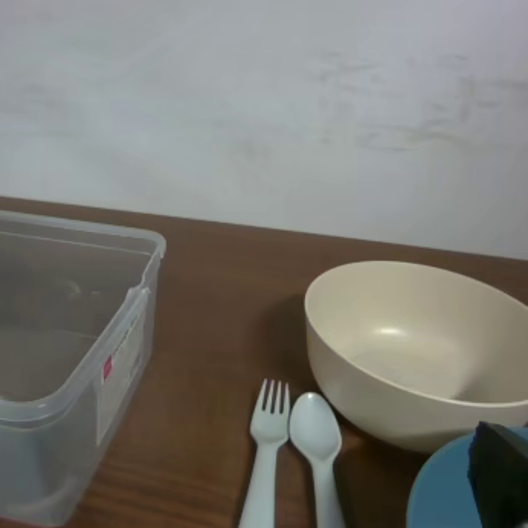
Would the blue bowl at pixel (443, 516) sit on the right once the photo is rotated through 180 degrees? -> no
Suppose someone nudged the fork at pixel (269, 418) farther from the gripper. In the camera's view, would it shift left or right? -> right
